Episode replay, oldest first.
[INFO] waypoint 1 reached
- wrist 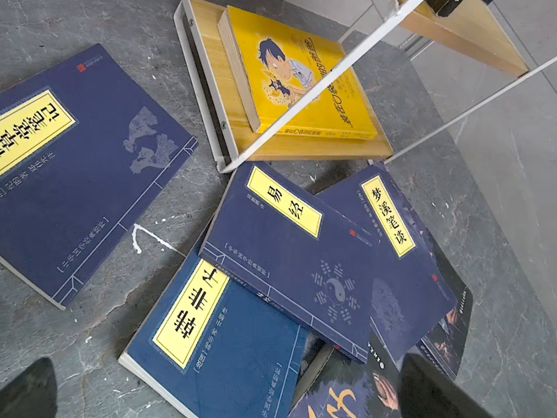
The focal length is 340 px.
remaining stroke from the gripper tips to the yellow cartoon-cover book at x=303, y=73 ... 0.38 m.
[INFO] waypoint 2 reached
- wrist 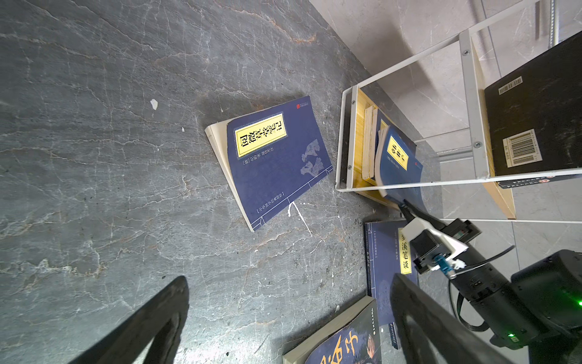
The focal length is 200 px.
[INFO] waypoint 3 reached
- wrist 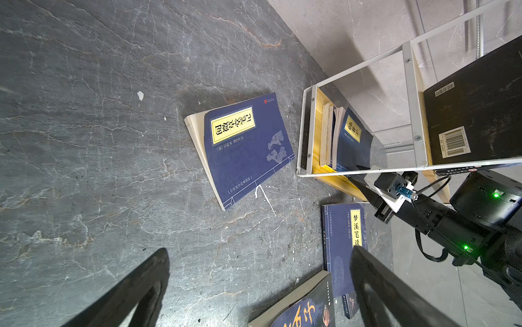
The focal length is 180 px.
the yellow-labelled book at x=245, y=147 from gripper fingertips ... 0.21 m.
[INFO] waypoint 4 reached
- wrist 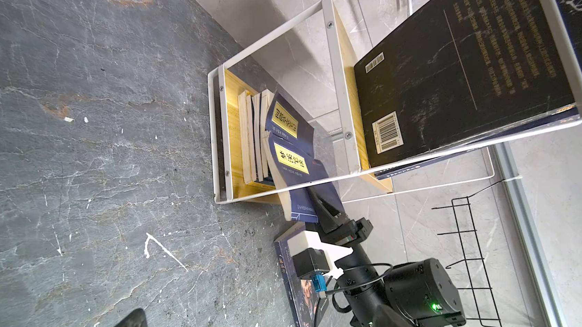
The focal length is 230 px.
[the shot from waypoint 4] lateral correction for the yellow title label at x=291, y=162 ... Right.
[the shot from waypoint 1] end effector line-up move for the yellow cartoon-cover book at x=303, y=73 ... Right 0.10 m, up 0.01 m.
